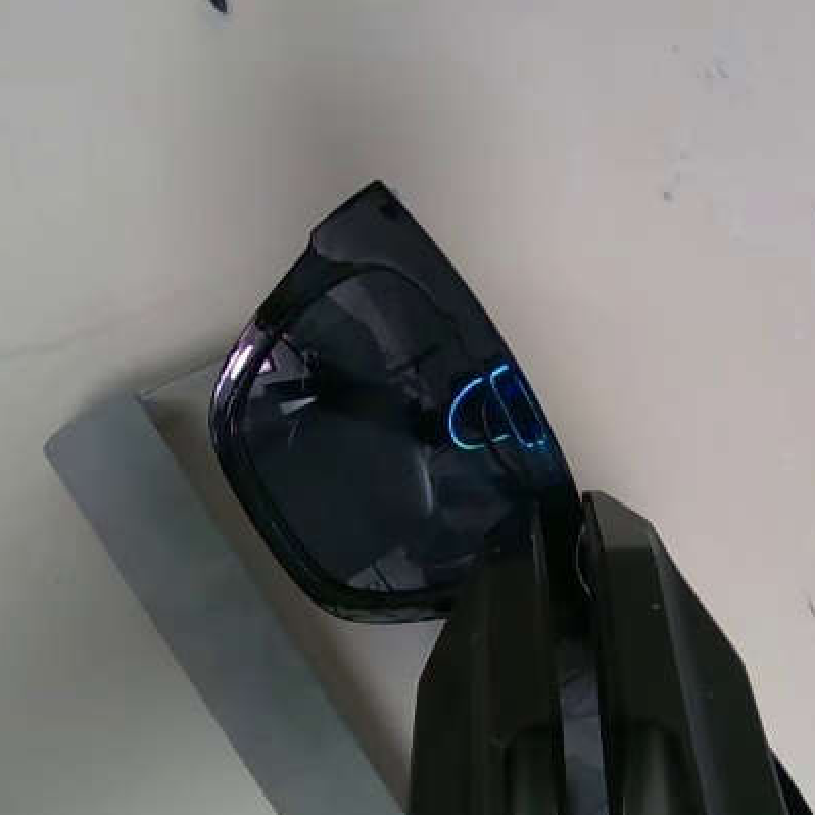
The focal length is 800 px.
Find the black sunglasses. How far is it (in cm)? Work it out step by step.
Pixel: (380, 450)
Edge pixels: (250, 517), (497, 332)
Apparent size = sqrt((497 - 250)^2 + (517 - 332)^2) = 309 px
True size: about 5.2 cm
Depth = focal length * true size / apparent size = 800 * 5.2 / 309 = 13.5 cm
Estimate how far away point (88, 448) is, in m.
0.170
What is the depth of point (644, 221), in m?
0.275
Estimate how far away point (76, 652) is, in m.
0.184
